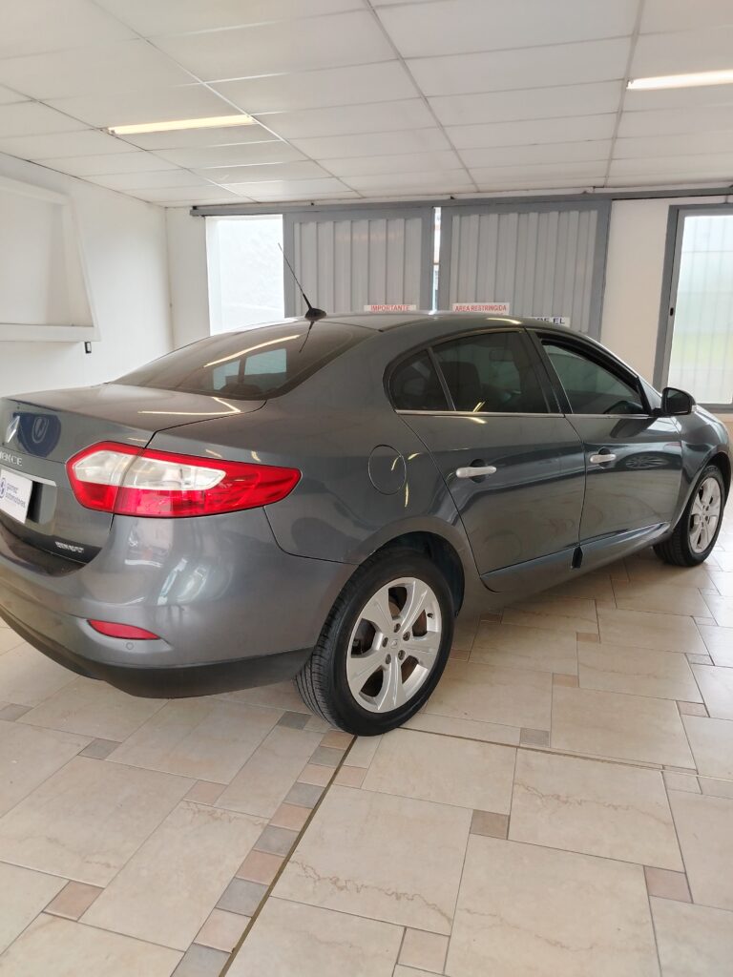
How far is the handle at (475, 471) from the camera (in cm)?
245.5
